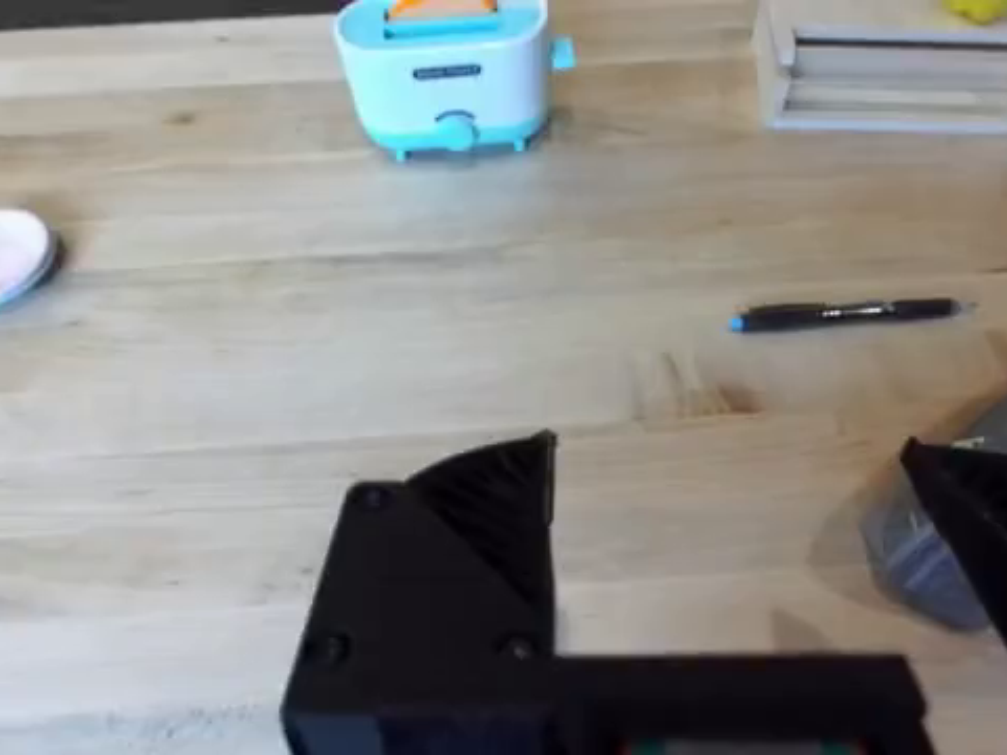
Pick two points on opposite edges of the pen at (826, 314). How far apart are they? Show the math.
Real size ~ 13.8 cm
Edge pixels: (730, 321), (961, 306)
Size in the image = sqrt((961 - 730)**2 + (321 - 306)**2) = 231 px
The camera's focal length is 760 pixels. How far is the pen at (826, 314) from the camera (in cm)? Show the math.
Depth = focal length * real size / size in the image = 760 * 13.8 / 231 = 45.4 cm
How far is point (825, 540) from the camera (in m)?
0.387
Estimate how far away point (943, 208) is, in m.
0.504
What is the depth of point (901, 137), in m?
0.542
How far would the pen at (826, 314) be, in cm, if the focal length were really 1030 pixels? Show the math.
Depth = focal length * real size / size in the image = 1030 * 13.8 / 231 = 61.5 cm
